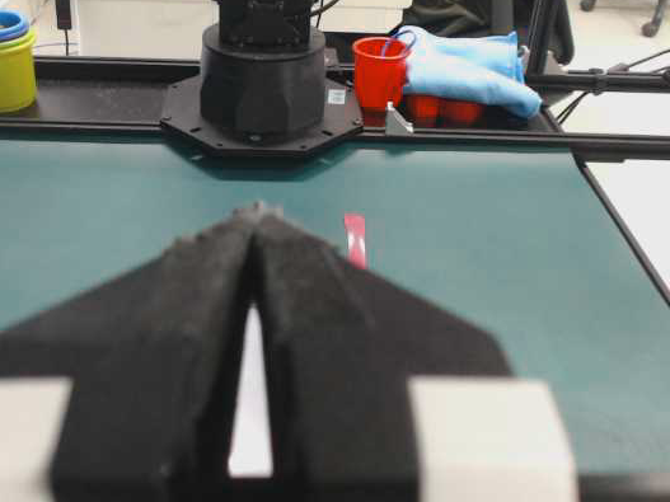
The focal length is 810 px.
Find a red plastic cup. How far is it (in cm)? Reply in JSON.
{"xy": [380, 74], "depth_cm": 84.3}
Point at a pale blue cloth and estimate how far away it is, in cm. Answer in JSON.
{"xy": [468, 67], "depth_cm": 84.9}
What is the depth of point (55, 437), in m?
0.06
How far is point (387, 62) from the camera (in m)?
0.83
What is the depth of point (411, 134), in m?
0.80
